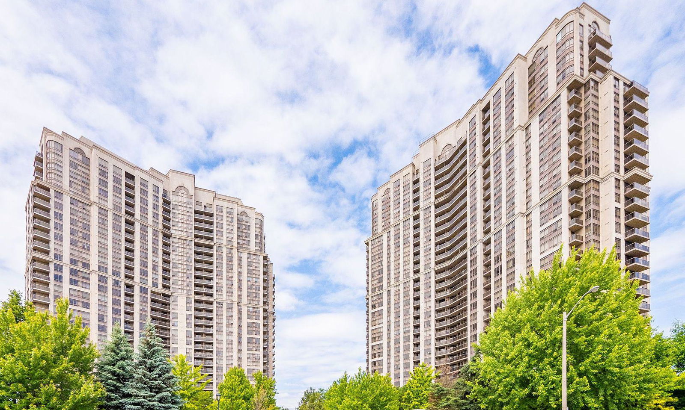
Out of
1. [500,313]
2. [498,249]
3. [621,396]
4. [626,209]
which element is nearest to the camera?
[621,396]

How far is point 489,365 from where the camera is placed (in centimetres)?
2889

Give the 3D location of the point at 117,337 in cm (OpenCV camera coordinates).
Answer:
(-1632, 966, 3419)

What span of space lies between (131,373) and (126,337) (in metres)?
2.73

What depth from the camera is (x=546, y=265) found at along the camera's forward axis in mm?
61219

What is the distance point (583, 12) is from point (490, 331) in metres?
53.9

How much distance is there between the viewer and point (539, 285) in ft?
97.3

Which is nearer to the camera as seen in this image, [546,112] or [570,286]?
[570,286]

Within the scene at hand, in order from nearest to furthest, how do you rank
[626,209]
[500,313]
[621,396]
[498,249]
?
[621,396]
[500,313]
[626,209]
[498,249]

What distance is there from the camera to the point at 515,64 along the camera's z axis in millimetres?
71938

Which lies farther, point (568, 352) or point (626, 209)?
point (626, 209)

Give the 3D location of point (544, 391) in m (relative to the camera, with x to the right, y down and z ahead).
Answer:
(10.92, 10.12, 25.48)

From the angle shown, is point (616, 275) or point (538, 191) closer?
point (616, 275)

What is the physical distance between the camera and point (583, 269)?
29.1 metres

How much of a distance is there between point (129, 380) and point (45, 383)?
21.7ft

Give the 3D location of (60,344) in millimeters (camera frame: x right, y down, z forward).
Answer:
(-17435, 8618, 29094)

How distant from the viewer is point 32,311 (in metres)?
32.8

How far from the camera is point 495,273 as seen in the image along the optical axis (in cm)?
7425

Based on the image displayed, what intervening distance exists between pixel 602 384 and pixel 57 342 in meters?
32.1

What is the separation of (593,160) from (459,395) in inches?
1359

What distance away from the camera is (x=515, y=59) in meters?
71.8

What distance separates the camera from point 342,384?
167 ft

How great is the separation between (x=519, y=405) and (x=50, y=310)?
7926cm
